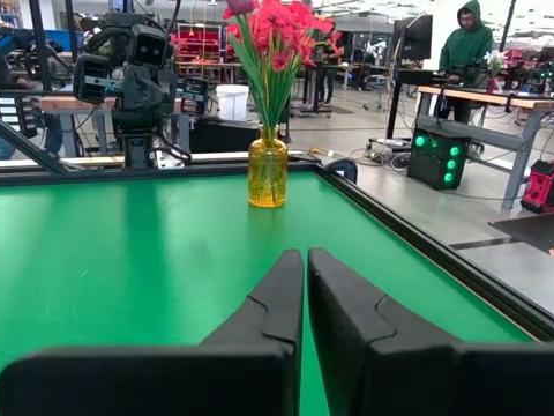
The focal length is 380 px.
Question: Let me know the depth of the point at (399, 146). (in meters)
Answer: I'd estimate 4.12 meters.

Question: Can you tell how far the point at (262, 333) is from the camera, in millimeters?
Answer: It's roughly 61 millimeters from the lens.

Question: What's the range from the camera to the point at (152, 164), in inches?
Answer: 29 inches or so.

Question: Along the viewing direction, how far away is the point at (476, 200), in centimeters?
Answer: 315 centimeters.

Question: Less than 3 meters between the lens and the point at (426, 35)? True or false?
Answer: False.

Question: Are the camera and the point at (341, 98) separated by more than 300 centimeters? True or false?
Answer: True.

